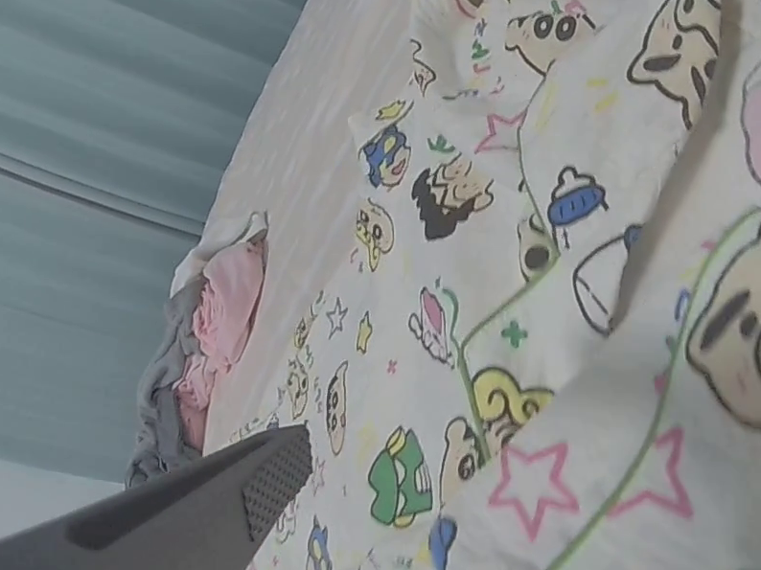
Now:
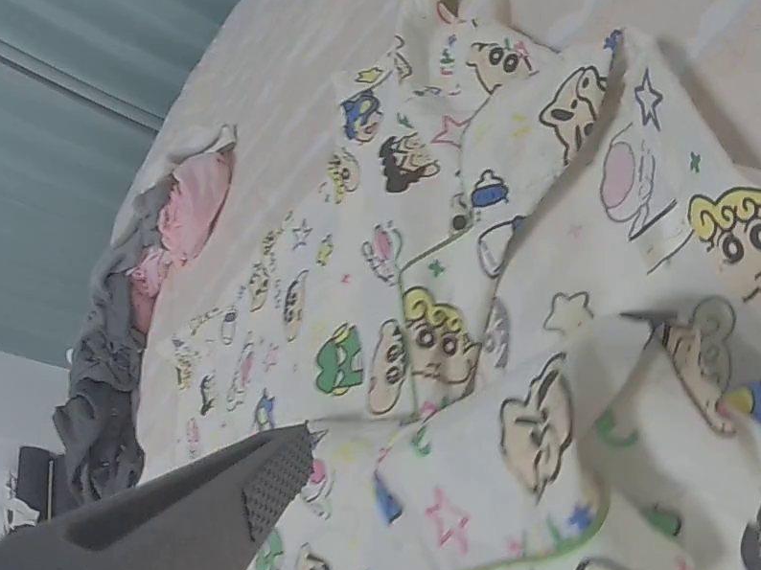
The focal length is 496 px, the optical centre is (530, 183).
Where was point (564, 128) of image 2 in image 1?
[672, 79]
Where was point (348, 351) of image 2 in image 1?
[408, 464]
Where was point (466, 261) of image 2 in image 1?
[558, 314]
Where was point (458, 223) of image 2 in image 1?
[535, 259]
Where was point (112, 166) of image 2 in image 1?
[153, 277]
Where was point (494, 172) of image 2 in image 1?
[577, 169]
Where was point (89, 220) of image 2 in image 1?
[147, 336]
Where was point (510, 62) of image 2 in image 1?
[564, 28]
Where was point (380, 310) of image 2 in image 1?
[441, 406]
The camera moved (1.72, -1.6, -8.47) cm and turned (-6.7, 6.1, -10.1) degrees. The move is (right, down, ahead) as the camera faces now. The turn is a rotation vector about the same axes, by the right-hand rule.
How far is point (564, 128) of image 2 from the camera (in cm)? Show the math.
Match in image 1: (672, 79)
Lens distortion: small
Without the rotation = (672, 79) rotated by (6.7, -6.1, 10.1) degrees = (641, 43)
Shift in y = 43 - 128 = -85 px
Pixels from centre = 43 - 183 = -140 px
Depth = (focal length * move down - pixels from centre * move ahead) / shift = (496 * (-1.6) - (-140) * (-8.47)) / (-85) = (-793.6 - 1185.8) / (-85) = -1979.4 / (-85) = 23.3 cm
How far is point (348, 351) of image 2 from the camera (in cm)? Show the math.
Match in image 1: (408, 464)
Lens distortion: too large to triangulate
Depth ~ 29.8 cm
